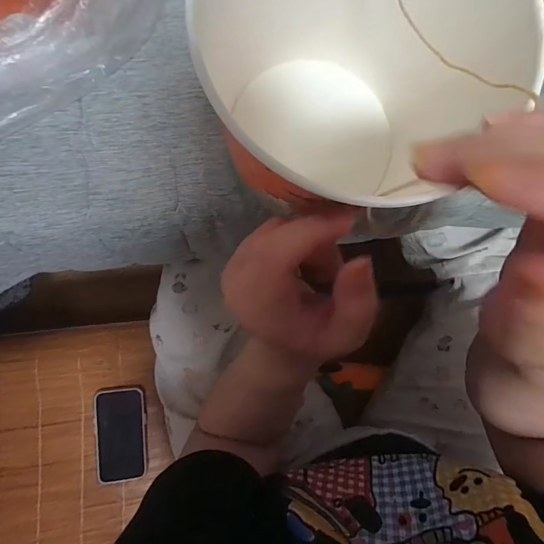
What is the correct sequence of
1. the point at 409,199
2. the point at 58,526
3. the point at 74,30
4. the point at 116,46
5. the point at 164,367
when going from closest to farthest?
the point at 409,199, the point at 74,30, the point at 116,46, the point at 164,367, the point at 58,526

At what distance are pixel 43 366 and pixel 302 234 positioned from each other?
0.570m

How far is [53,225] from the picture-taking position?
0.883ft

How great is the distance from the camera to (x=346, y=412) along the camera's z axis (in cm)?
57.8

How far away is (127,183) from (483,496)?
14.14 inches

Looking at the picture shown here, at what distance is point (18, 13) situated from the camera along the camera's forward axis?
21.8 centimetres

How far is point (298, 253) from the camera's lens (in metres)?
0.158

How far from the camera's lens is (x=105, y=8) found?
251 millimetres

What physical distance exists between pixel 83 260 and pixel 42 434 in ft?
1.356

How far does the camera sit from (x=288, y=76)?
27.4cm

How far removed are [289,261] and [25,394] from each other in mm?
590

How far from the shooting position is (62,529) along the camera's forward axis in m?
0.565

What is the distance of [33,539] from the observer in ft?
1.811

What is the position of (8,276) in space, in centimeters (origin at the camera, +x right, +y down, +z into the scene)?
(-33.9, 0.6, 46.5)

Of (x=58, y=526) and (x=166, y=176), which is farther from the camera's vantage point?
(x=58, y=526)

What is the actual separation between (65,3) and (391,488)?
44.9cm

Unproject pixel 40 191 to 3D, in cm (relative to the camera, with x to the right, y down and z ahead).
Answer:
(-16.9, -5.9, 26.4)

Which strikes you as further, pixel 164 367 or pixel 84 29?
pixel 164 367

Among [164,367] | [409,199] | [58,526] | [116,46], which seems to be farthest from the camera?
[58,526]

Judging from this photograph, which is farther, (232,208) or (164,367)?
(164,367)

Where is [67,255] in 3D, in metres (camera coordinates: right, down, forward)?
(-0.173, -0.014, 0.305)

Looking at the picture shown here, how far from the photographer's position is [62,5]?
228 mm

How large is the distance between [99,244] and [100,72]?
12.8 cm
